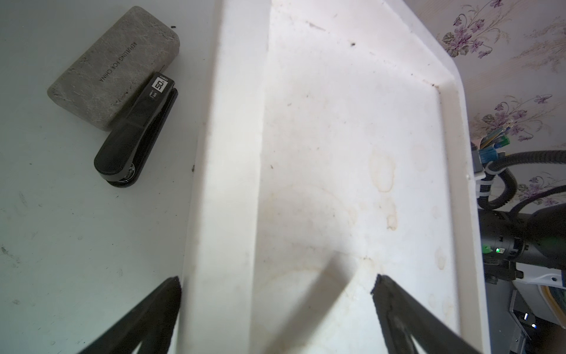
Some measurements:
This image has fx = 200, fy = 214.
Determine whether the black stapler seen at (124, 151) or the grey block seen at (97, 89) is closer to the gripper's fingertip.
1) the grey block
2) the black stapler
Answer:
2) the black stapler
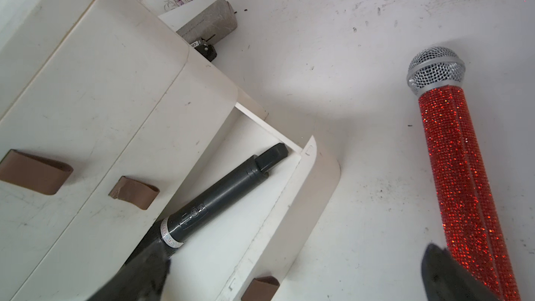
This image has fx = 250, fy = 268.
Determine whether the red glitter microphone seen at (473, 234) or the brown handle seen at (40, 174) is closer to the gripper's fingertip.
1) the brown handle
2) the red glitter microphone
Answer:
2) the red glitter microphone
